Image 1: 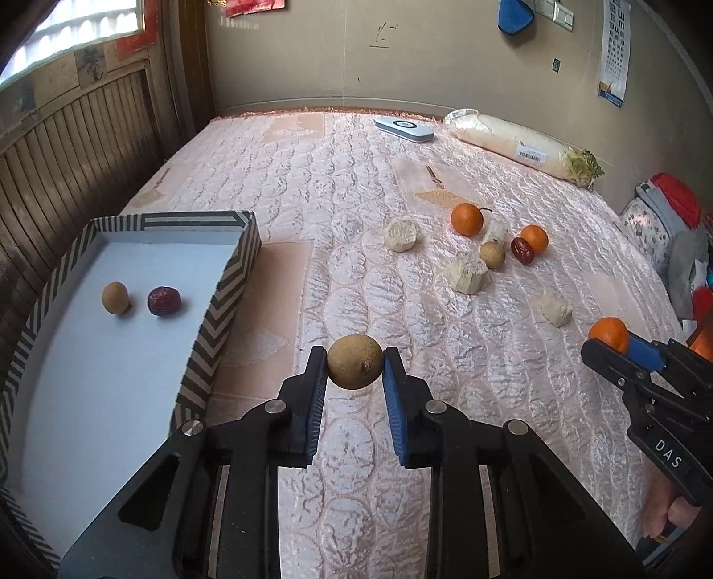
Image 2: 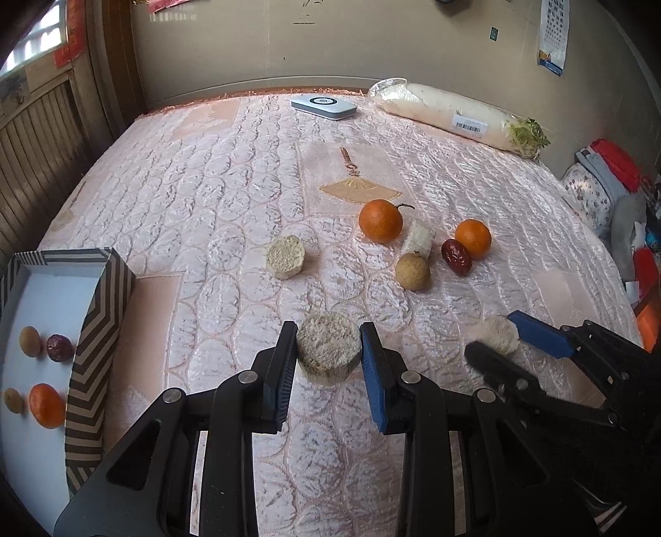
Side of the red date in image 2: right.
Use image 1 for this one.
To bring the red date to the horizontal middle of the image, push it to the right.
